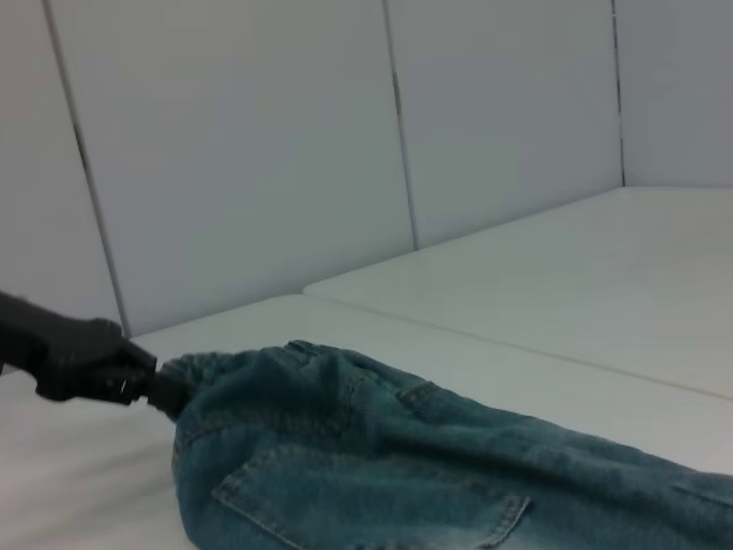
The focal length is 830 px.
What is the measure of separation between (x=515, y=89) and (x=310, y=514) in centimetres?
78.1

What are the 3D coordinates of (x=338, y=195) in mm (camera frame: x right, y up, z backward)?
(-33, 93, -975)

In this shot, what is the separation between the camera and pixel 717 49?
3.461 ft

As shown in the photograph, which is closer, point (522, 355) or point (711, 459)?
point (711, 459)

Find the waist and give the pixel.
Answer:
(219, 372)

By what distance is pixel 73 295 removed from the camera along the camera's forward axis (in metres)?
0.833

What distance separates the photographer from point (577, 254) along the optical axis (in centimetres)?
90.1

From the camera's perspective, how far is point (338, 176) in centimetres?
97.2

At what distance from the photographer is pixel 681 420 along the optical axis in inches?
19.76

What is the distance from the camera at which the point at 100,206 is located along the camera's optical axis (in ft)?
2.736

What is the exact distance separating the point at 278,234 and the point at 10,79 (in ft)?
1.025

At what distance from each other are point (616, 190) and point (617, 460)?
0.844 metres

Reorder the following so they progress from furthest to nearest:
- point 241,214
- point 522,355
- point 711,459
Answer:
point 241,214
point 522,355
point 711,459

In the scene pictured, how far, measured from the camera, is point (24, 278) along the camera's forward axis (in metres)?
0.805

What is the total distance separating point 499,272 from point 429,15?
1.099ft

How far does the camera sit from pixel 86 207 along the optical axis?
0.826 meters

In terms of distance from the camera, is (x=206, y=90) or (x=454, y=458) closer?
(x=454, y=458)

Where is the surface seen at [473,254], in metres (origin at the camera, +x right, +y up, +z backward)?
(0.124, 0.023, -0.972)
